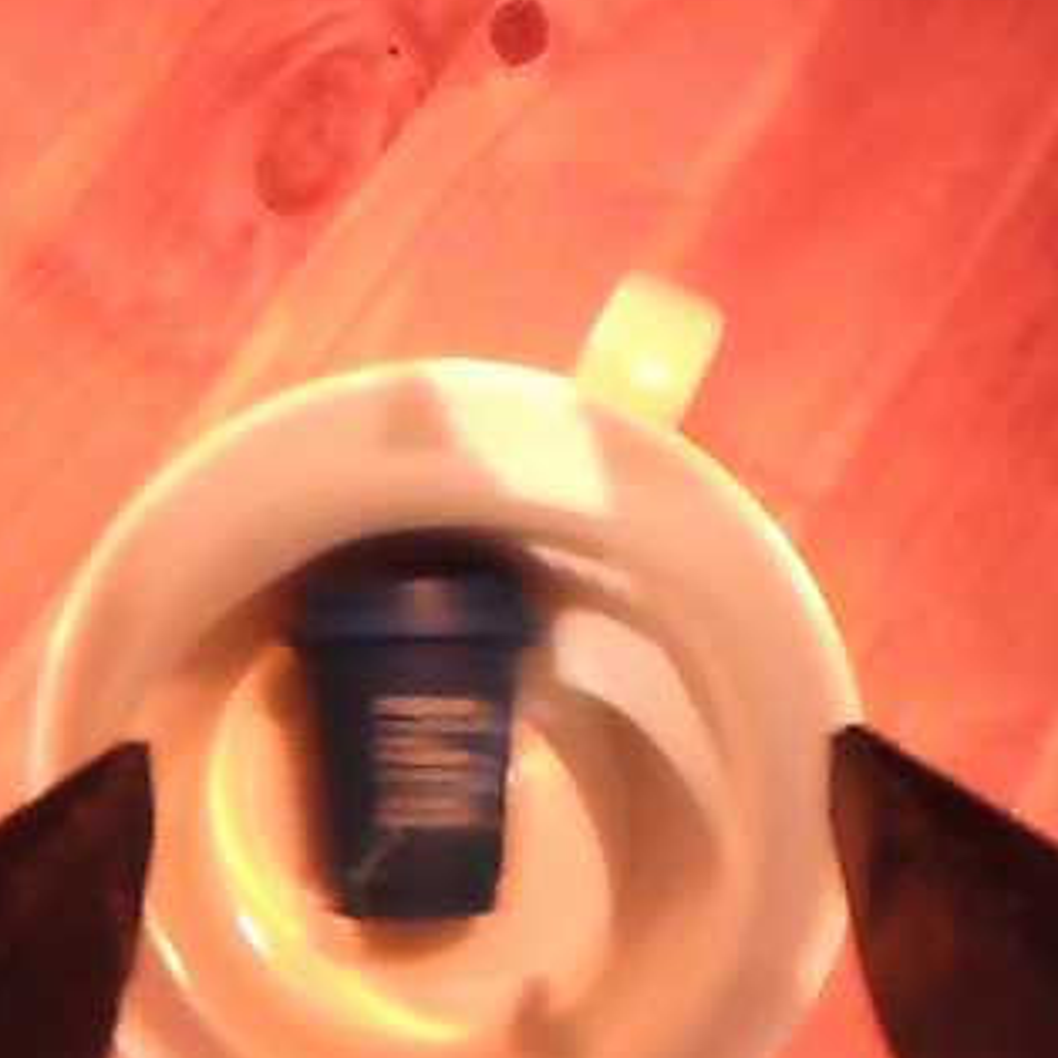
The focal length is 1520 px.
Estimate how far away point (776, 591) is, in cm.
15.7
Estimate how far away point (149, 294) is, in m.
0.250
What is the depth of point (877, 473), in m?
0.247
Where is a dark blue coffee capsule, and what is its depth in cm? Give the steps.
Location: (416, 756)
Edges: (307, 736), (512, 724)
Span in the image = sqrt((512 - 307)**2 + (736 - 724)**2) = 205 px
Real span ~ 2.7 cm
Depth = focal length * real span / span in the image = 1520 * 2.7 / 205 = 20.0 cm
